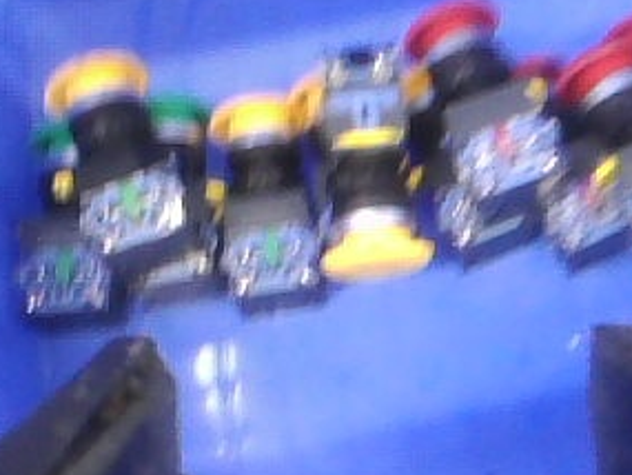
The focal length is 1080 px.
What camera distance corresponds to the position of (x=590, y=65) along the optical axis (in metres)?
0.37

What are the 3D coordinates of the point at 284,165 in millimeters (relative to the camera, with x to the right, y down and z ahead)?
(-12, -27, 408)

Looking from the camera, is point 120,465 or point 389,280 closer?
point 120,465

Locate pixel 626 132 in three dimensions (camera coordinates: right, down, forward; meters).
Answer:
(0.105, -0.036, 0.363)

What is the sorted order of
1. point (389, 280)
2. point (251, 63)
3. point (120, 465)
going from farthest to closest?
point (251, 63) > point (389, 280) > point (120, 465)

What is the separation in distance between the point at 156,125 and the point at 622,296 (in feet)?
0.61

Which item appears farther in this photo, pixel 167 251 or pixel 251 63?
pixel 251 63

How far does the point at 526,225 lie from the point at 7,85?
0.21 m

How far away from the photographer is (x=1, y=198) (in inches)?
16.38

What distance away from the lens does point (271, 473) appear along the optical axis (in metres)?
0.40

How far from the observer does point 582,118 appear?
1.229 feet

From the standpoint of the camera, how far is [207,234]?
1.313 ft

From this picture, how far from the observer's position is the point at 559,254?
15.61 inches

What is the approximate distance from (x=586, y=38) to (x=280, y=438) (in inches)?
7.84

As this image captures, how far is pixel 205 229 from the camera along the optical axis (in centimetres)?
39.9

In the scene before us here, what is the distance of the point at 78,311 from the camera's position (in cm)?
40.5

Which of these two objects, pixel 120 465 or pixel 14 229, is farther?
pixel 14 229

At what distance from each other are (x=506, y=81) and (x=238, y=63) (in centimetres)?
13.1

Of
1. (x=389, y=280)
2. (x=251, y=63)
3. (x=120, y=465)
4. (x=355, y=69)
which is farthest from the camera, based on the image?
(x=251, y=63)

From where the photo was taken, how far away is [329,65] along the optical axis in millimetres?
378

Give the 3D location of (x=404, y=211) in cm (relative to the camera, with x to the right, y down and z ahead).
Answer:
(3.0, -0.9, 36.8)

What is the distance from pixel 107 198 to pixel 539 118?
15.1cm

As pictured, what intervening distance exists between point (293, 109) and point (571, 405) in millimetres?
149
